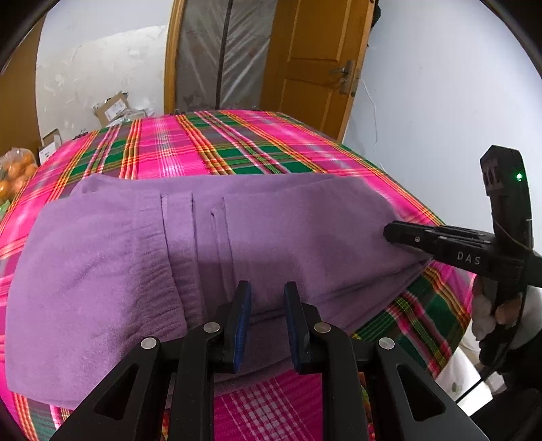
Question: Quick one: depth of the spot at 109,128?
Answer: Around 41.6 centimetres.

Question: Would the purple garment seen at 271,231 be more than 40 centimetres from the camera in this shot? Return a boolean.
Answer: False

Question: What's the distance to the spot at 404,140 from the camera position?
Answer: Around 74.7 centimetres.

